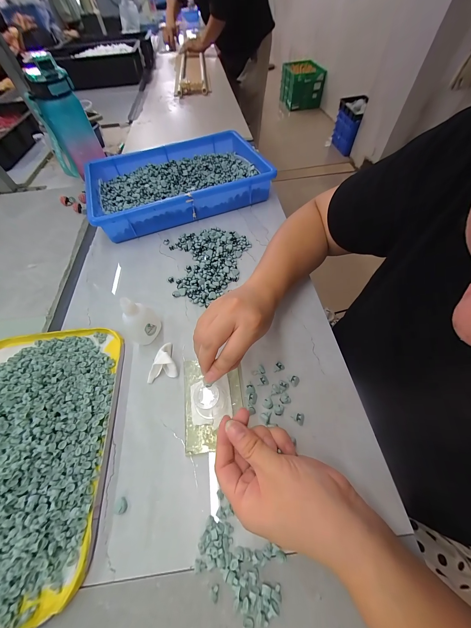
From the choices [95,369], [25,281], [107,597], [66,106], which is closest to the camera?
[107,597]

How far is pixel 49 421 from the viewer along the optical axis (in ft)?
0.788

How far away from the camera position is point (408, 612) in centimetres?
12.7

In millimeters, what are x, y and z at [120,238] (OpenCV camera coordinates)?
(-225, -149, 427)

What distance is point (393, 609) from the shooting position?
0.424 feet

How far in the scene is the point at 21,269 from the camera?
40.6 cm

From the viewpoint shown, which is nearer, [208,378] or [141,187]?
[208,378]

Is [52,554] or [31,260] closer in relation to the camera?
[52,554]

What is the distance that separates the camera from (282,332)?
1.022 ft

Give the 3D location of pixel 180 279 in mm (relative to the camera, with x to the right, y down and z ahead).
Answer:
(-94, -59, 370)

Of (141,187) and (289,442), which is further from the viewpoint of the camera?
(141,187)

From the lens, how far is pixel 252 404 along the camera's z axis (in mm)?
261

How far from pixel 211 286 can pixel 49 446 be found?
0.880ft

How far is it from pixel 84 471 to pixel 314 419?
25.3cm

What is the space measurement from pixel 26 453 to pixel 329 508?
284mm

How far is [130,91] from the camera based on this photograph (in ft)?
3.593

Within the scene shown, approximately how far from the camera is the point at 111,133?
0.768 metres

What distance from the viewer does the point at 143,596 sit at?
0.186 meters

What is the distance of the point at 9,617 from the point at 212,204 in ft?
1.822

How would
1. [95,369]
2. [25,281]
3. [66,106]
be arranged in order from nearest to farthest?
[95,369] < [25,281] < [66,106]

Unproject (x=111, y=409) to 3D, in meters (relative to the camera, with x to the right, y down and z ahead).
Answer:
(-0.147, 0.114, 0.259)

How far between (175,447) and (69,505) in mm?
105

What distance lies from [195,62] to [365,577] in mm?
2249
